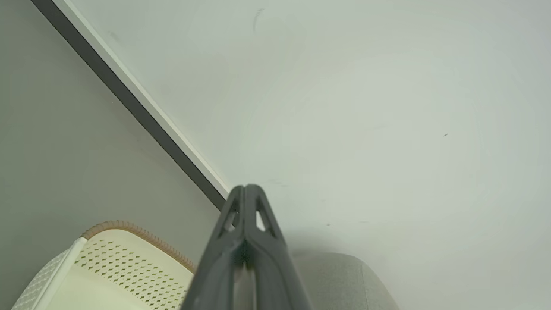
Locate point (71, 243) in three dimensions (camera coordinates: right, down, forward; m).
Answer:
(-0.341, 0.146, 0.429)

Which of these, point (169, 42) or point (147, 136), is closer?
point (169, 42)

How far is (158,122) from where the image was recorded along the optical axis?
0.666 m

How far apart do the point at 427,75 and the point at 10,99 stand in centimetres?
75.1

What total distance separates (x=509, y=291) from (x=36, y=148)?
4.436 ft

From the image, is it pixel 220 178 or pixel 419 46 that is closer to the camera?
pixel 419 46

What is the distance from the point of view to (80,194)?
478 mm

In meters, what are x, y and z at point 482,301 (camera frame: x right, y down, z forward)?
(0.709, 0.498, 0.990)

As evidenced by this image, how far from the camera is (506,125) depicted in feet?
2.127

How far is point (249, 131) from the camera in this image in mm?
685

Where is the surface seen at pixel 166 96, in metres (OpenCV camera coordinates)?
(-0.246, -0.133, 0.643)

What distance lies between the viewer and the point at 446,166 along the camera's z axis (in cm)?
71.0

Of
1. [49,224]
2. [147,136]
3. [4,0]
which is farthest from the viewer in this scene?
[147,136]

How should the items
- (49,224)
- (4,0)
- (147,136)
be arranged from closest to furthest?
(49,224) < (4,0) < (147,136)

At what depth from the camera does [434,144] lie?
683mm

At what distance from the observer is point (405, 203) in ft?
2.548

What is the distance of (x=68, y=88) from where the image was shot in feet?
1.778

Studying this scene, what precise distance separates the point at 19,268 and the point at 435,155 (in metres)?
0.820

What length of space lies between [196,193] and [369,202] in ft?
1.515

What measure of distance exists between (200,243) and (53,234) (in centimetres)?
34.7

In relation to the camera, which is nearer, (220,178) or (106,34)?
(106,34)

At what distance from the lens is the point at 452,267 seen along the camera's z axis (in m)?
0.901

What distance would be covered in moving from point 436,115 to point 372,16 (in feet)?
0.817
